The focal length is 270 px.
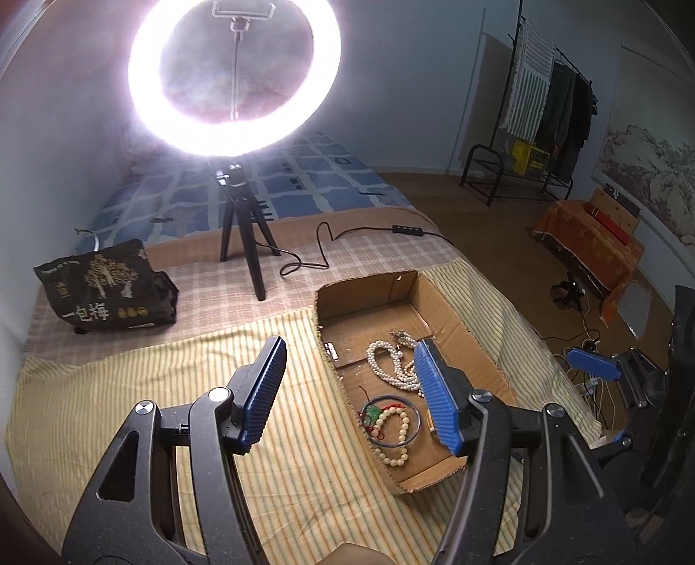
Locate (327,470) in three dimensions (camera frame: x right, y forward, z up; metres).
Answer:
(-0.021, 0.224, -0.203)

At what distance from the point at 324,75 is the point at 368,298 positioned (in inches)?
12.19

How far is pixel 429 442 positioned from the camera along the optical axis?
0.820 feet

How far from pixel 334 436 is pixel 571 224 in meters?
1.661

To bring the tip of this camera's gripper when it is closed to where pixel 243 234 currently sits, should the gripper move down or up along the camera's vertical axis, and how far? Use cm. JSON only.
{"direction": "up", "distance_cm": 9.3}

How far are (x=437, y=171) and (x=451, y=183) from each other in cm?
20.0

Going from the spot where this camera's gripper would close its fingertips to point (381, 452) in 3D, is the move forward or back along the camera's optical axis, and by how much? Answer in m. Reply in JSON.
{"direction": "forward", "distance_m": 0.108}

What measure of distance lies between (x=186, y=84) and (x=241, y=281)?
311 millimetres

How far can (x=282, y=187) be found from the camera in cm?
74.6

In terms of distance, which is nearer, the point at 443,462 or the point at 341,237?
the point at 443,462

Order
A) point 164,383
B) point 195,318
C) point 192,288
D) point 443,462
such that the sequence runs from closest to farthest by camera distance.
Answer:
point 443,462
point 164,383
point 195,318
point 192,288

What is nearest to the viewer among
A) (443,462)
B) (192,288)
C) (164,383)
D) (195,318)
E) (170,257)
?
(443,462)

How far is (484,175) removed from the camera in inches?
82.69

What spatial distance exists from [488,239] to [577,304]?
2.007 feet

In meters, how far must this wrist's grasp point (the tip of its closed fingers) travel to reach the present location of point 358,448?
0.194

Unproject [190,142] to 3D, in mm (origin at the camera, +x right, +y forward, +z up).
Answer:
(-187, 252, 157)

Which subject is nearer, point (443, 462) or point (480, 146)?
point (443, 462)

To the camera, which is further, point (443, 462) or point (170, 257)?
point (170, 257)

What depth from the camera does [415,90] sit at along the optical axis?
4.869ft

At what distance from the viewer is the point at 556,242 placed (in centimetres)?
127.6

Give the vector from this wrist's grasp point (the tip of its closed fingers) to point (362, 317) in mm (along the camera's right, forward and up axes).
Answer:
(22, 249, -28)

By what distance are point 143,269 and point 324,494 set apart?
0.335 m

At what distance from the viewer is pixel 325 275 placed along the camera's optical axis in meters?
0.452

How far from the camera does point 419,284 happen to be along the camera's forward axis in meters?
0.387

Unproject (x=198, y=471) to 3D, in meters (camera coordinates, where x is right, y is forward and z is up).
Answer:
(-0.035, 0.043, -0.046)

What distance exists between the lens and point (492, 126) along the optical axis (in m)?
1.824

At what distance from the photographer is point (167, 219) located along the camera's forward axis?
21.75 inches
